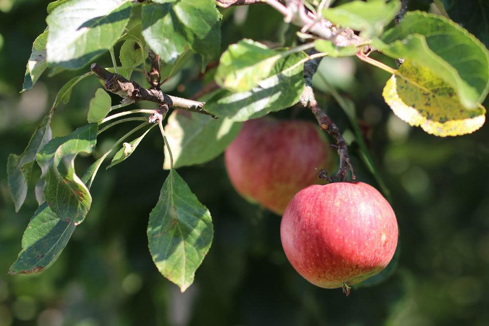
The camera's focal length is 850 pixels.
[INFO] the green leaf at <179, 231> end-to-end length (mm): 74
[INFO] the red apple at <339, 233> est. width (mm): 68
[INFO] the green leaf at <179, 231> observed depth (mm): 517
[INFO] the green leaf at <179, 231> real width (mm): 40
